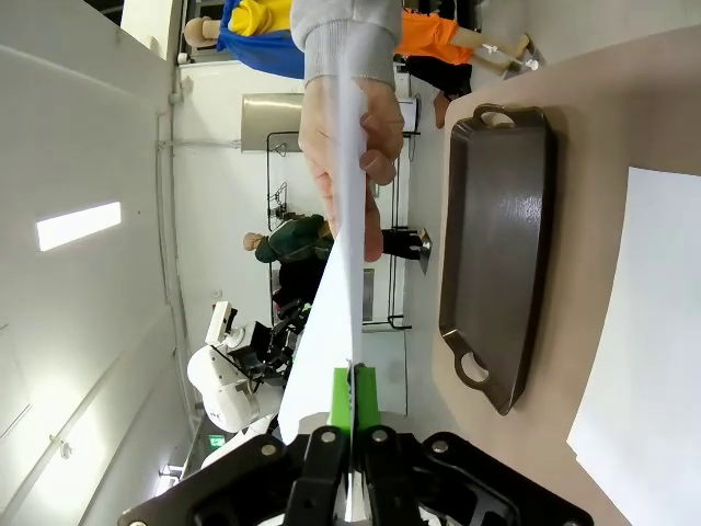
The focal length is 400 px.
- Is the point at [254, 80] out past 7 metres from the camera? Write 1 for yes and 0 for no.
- 0
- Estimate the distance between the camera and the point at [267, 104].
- 3.91 metres from the camera.
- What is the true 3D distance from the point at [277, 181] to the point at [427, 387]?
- Roughly 2.69 metres in a straight line.
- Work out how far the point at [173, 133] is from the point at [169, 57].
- That's roughly 0.87 metres.
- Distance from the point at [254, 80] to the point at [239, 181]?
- They're about 1.13 metres apart.
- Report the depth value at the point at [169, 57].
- Approximately 3.45 metres.
